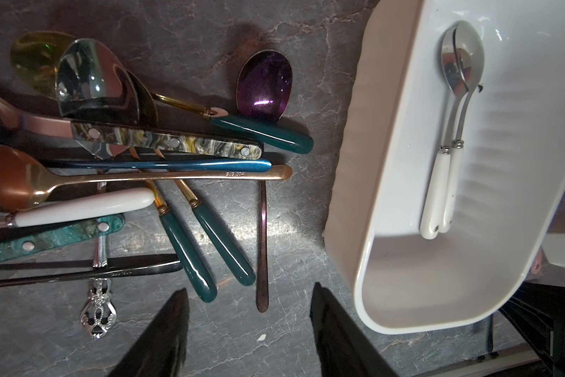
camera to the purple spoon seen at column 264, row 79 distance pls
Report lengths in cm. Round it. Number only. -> 15
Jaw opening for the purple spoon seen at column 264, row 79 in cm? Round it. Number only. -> 4
